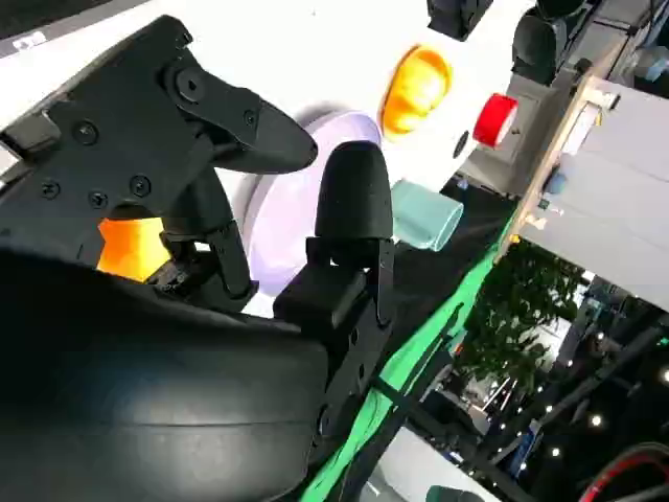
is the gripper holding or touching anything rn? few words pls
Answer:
Not clear; fingers are by the plate
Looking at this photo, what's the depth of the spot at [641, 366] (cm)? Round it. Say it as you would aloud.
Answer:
three hundred eighty-two centimetres
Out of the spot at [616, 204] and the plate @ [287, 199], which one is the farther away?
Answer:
the spot at [616, 204]
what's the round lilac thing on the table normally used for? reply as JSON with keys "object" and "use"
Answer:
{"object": "plate", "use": "serving or holding food"}
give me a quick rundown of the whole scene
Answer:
A black robot hand is in the foreground over a white table with a lilac plate, a pale green cup-like container, and some orange and red items. The view is tilted, with a strip of bright green and black fabric beyond the table. In the background there's a leafy plant, another pale tabletop and a dark area with small lights.
